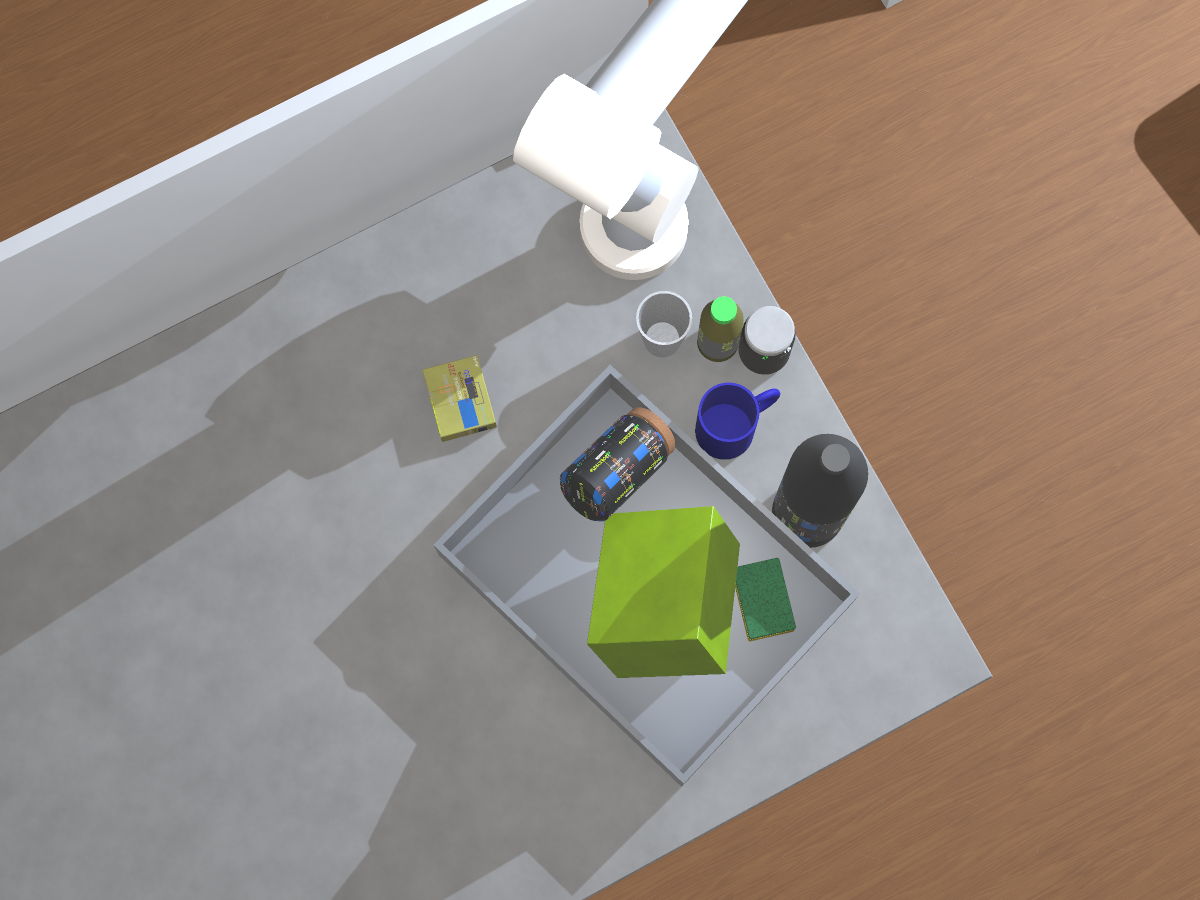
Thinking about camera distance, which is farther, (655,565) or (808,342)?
(808,342)

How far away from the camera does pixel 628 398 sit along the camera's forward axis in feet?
8.002

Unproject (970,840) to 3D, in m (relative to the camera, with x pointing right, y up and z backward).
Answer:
(0.602, -0.634, -3.284)

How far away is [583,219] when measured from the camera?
2.487 metres

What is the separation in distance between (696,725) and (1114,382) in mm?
1380

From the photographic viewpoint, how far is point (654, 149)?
6.663 feet

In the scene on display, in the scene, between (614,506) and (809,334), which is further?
(809,334)

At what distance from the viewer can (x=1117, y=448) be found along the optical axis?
3422 millimetres

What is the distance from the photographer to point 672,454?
8.055ft

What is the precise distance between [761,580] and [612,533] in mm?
194

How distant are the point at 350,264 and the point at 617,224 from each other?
35.3cm

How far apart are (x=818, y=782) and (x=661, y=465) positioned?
1.113 meters

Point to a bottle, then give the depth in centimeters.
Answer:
[720,329], 236.9 centimeters

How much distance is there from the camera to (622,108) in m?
1.994

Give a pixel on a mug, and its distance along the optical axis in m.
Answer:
(730, 419), 2.463 m

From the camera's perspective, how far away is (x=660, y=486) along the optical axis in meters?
2.447

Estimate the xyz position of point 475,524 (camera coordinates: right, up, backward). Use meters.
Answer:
(-0.150, -0.090, -2.430)

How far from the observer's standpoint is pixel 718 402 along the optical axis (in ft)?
8.054
